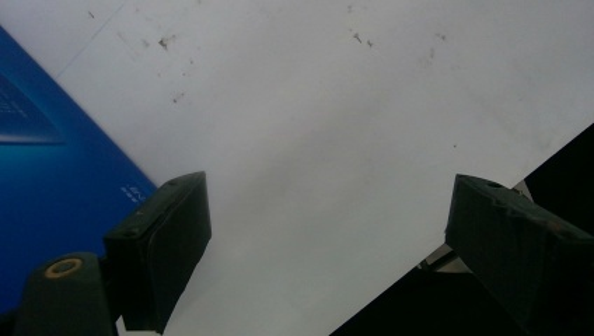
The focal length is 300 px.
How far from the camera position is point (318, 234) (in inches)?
9.40

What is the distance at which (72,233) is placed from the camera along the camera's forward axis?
0.494ft

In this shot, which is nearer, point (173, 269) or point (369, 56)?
point (173, 269)

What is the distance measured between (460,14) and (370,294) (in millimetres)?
221

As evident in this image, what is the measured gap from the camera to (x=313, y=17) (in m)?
0.217

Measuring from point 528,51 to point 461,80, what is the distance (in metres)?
0.050

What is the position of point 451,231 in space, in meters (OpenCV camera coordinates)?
(0.050, 0.020, 0.096)

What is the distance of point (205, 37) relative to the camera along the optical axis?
0.222 m

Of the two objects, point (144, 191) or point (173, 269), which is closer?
point (173, 269)

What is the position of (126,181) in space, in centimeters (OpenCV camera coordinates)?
(-11.8, 0.9, 21.1)

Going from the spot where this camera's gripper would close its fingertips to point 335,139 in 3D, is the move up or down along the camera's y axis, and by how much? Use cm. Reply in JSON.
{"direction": "up", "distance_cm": 2.8}

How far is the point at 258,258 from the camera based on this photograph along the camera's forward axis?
0.799 feet

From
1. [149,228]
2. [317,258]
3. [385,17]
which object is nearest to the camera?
[149,228]

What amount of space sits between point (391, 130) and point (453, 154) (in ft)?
0.164

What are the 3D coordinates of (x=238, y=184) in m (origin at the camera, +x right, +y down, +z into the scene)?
(-0.044, 0.013, 0.236)

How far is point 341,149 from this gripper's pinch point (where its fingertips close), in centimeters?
12.0

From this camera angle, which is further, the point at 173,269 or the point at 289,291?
the point at 289,291

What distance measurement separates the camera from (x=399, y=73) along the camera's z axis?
0.220 metres

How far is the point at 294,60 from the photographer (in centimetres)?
22.1

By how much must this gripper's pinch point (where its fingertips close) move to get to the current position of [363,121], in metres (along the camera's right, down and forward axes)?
(0.040, -0.041, 0.113)

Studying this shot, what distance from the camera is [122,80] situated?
0.749 feet

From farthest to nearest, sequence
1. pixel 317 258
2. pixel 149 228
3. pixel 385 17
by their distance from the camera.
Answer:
1. pixel 317 258
2. pixel 385 17
3. pixel 149 228

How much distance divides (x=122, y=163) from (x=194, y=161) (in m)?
0.051

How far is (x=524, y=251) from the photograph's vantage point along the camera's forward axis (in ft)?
0.221

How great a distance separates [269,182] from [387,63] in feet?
0.405

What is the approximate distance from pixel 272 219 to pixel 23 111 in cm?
17.1

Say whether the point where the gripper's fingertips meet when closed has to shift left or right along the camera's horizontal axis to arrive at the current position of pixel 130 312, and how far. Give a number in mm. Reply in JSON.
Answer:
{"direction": "left", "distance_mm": 48}
